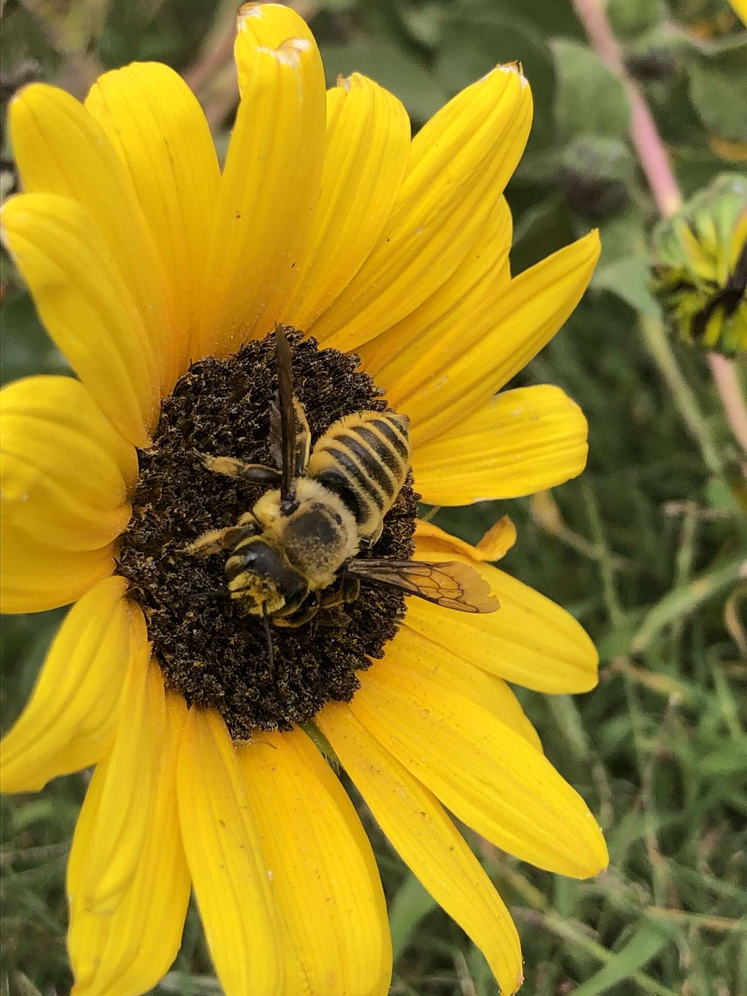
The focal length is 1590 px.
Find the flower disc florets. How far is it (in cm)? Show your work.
Pixel: (216, 501)
Edge pixels: (240, 351), (249, 734)
Span in pixels = √((249 − 240)² + (734 − 351)²) = 383 px
Real span ≈ 3.0 cm
Depth = focal length × real span ÷ span in pixels = 1590 × 3.0 ÷ 383 = 12.5 cm
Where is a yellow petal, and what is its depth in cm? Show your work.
Pixel: (264, 183)
Edge pixels: (237, 347), (288, 13)
Span in pixels = √((288 − 237)² + (347 − 13)²) = 338 px
Real span ≈ 2.5 cm
Depth = focal length × real span ÷ span in pixels = 1590 × 2.5 ÷ 338 = 11.8 cm
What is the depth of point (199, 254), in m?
0.121
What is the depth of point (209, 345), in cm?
12.6
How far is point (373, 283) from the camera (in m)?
0.131
